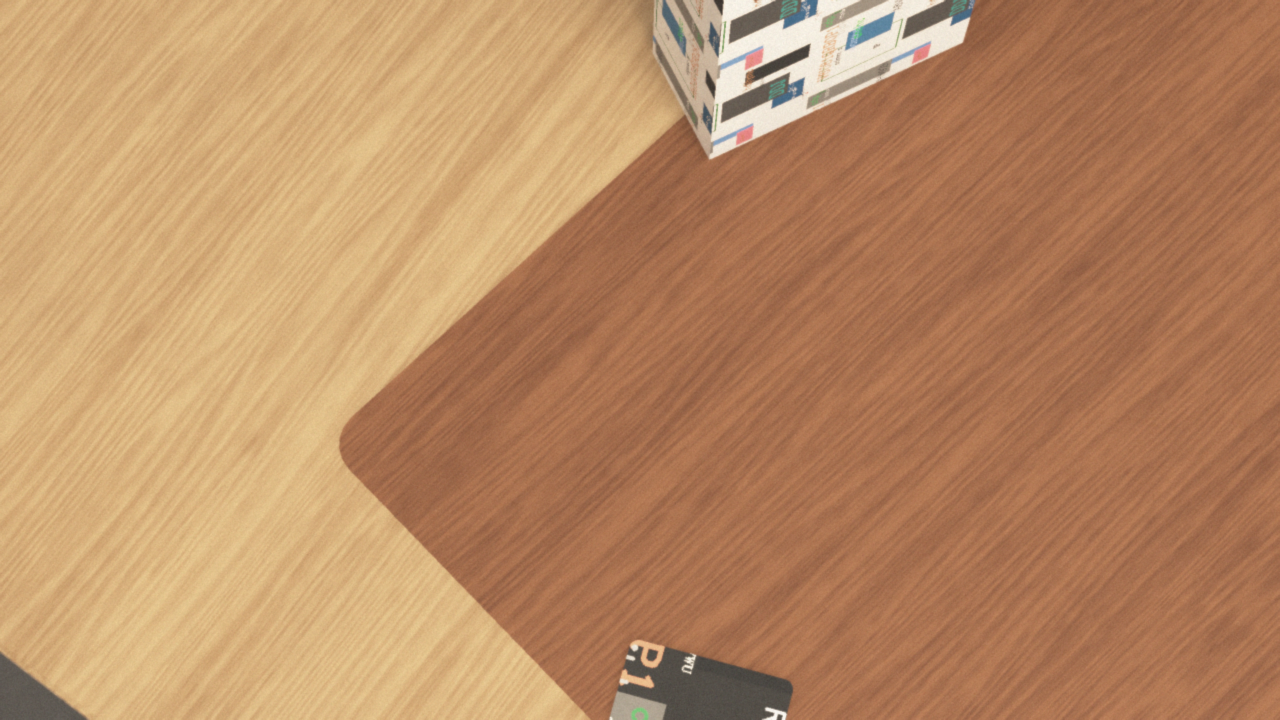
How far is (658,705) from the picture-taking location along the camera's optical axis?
910 millimetres

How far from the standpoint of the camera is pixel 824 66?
3.052ft

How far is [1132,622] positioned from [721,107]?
0.21 m

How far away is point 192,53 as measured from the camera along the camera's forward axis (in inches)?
38.29

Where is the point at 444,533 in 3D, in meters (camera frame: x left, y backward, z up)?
(0.063, -0.926, -0.056)

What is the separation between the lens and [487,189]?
0.96 metres

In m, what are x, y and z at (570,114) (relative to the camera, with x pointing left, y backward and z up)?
(0.023, -0.968, 0.083)

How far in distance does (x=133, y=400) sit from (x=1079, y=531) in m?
0.31

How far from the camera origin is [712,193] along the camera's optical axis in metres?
0.96

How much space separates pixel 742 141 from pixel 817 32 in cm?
7.3

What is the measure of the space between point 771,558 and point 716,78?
156mm

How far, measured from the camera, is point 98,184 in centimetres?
95.9

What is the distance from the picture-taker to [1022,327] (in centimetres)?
94.7

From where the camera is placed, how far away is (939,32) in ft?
3.13

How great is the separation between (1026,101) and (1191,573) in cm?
17.0

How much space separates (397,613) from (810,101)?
0.22 metres

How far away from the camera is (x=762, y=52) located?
0.89 m

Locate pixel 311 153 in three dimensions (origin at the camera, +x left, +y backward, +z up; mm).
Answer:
(110, -963, 69)

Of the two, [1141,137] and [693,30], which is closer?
[693,30]
